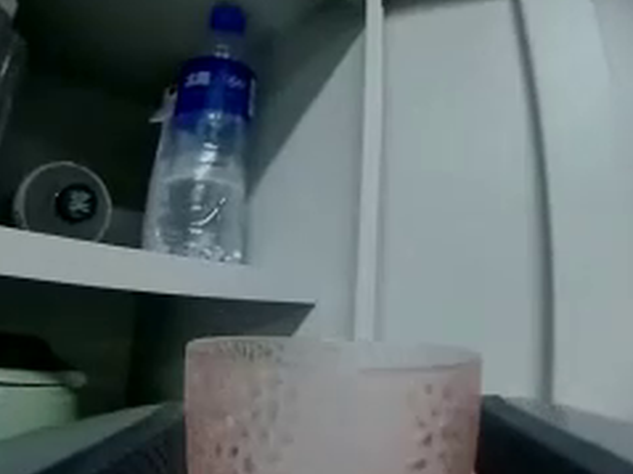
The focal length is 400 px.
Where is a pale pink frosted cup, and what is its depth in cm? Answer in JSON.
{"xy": [329, 456], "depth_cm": 6.0}
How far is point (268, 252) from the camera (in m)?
0.31
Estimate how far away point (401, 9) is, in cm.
26.2
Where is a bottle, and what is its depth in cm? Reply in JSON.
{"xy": [194, 213], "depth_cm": 28.2}
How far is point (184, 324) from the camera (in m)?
0.39
